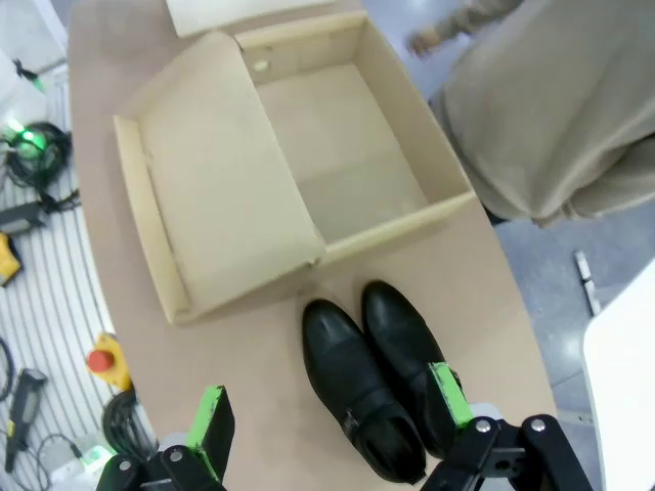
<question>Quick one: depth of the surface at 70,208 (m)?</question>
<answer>0.609m</answer>
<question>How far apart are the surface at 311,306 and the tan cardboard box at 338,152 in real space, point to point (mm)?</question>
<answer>240mm</answer>
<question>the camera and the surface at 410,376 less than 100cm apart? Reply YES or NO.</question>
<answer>YES</answer>
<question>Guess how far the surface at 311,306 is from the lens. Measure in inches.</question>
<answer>18.8in</answer>
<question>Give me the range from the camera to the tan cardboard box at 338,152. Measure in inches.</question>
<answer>22.0in</answer>
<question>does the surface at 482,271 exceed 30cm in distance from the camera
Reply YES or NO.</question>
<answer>YES</answer>
